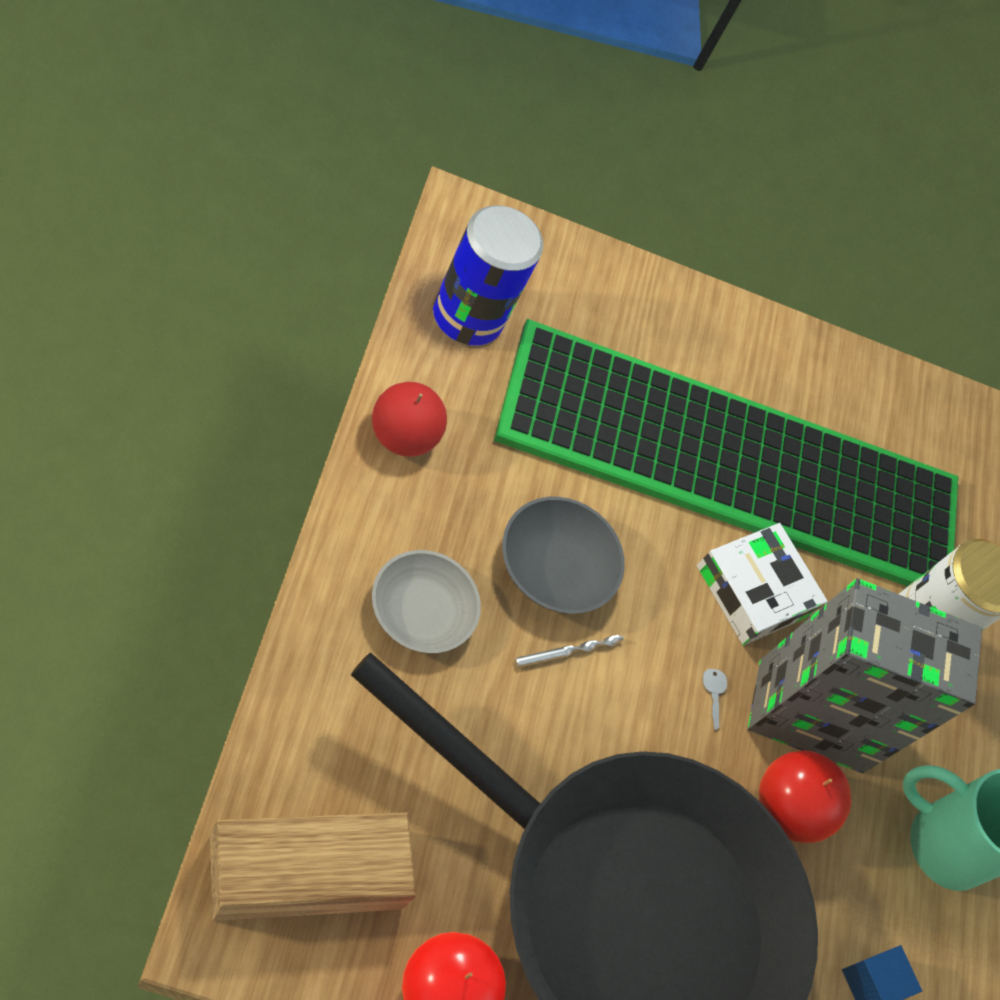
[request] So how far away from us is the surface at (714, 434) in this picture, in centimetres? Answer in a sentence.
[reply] As far as I can tell, the surface at (714, 434) is 133 centimetres from the camera.
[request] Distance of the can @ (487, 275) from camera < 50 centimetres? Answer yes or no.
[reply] No.
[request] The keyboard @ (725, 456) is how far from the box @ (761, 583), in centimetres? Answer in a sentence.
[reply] A string stretched from the box @ (761, 583) to the keyboard @ (725, 456) would measure 13 centimetres.
